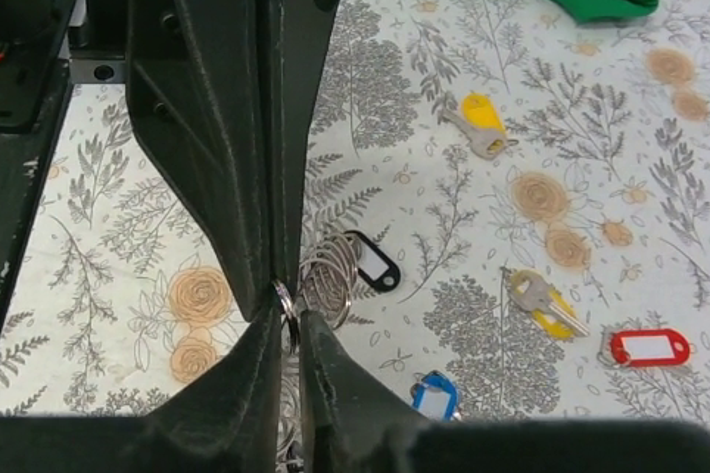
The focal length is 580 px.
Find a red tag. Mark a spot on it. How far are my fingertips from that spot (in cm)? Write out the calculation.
Where the fingertips would meet: at (289, 324), depth ≈ 14.9 cm
Red tag: at (635, 348), depth ≈ 34.2 cm
Forward = object depth − fingertip depth = 34.2 − 14.9 = 19.3 cm
Right of the fingertips ≈ 20.6 cm
Down from the fingertips ≈ 3.9 cm
Distance = √(forward² + right² + down²) = √(19.3² + 20.6² + 3.9²) = 28.5 cm
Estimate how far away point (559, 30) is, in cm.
46.8
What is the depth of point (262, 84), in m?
0.139
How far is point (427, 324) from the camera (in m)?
0.349
